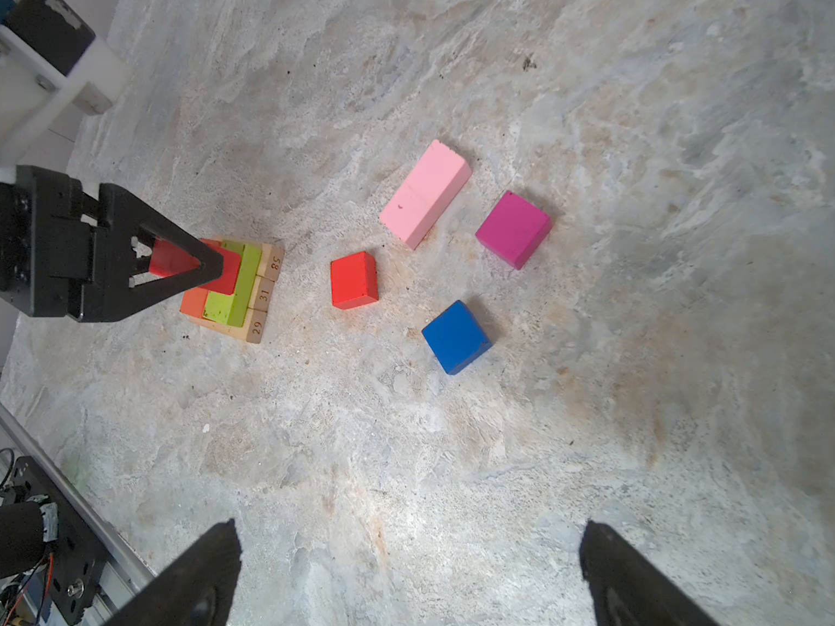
- the blue wooden cube camera range: 21 centimeters
- camera depth of the plain tan wooden bars: 29 centimeters
- the blue wooden cube span across: 3 centimeters
